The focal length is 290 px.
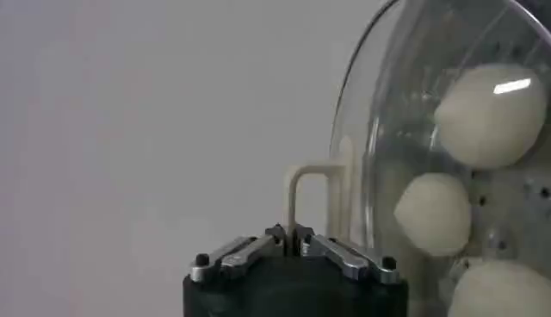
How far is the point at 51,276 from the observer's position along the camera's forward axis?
543 mm

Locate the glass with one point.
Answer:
(413,130)

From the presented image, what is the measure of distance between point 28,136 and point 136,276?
13.45 inches

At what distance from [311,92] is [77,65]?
0.454 metres

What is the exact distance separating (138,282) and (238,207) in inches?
9.47

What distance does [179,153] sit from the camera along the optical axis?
21.40 inches

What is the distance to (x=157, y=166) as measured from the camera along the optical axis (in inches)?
21.43

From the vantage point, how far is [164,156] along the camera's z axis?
1.786 ft

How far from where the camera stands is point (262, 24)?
543 millimetres

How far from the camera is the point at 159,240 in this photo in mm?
541

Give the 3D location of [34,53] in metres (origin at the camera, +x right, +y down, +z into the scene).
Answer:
(-0.464, -0.208, 0.542)

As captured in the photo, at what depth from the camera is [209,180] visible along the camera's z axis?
0.540 metres

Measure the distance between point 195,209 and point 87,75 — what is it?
1.095 ft

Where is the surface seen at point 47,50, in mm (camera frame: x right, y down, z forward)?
(-440, -215, 543)

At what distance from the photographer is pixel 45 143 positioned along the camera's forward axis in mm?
545
